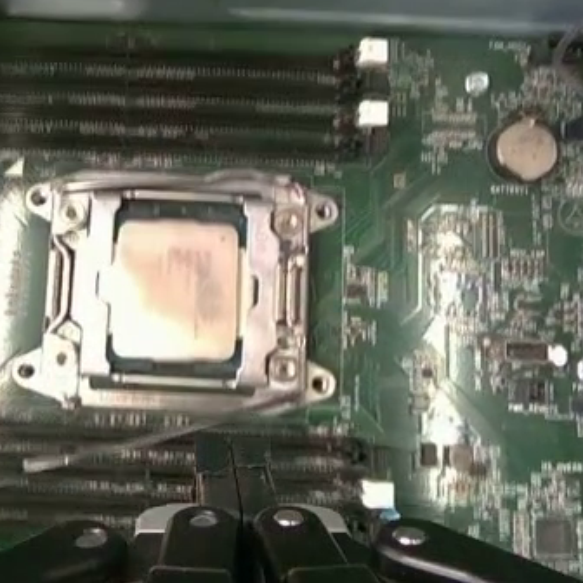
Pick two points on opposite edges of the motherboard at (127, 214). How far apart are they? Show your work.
Real span ≈ 16.2 cm
Endpoints: (127, 26), (127, 528)
Span in pixels = 528 - 26 = 502 px
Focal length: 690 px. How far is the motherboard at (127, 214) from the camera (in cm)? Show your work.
Depth = focal length · real span / span in pixels = 690 · 16.2 / 502 = 22.3 cm
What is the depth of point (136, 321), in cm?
21.5
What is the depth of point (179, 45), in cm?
23.5
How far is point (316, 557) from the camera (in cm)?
10.4
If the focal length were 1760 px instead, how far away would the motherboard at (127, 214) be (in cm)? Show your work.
Depth = focal length · real span / span in pixels = 1760 · 16.2 / 502 = 56.8 cm
